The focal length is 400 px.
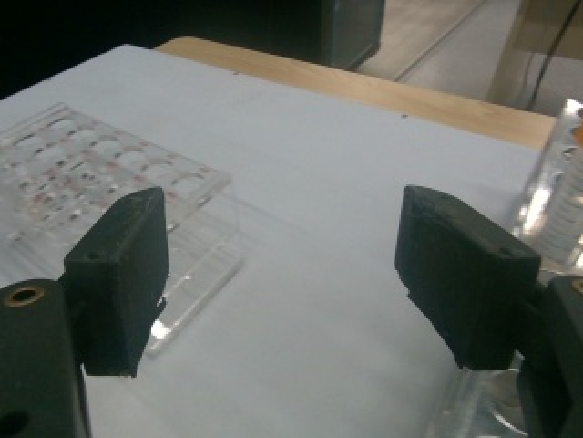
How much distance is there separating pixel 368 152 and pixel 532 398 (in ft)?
0.93

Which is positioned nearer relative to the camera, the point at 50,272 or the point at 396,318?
the point at 396,318

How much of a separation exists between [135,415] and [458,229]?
0.17 metres

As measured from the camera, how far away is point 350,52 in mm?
1737

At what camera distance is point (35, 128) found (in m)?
0.24

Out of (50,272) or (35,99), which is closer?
(50,272)

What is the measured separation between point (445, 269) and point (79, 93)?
1.521 feet

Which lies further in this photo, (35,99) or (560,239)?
(35,99)

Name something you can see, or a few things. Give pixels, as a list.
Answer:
- clear rack (115, 172)

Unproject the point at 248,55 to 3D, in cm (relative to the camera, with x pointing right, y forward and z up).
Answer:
(-6.0, 53.8, 22.3)

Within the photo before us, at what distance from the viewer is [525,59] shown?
1337 millimetres

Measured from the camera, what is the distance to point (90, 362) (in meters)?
0.07

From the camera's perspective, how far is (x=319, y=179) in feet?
1.03

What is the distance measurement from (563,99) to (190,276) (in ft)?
6.60

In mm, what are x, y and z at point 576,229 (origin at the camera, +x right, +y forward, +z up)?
(110, 164, -4)

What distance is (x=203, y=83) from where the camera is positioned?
43.7cm

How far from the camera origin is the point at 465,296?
3.15 inches

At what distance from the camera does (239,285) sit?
0.24 metres
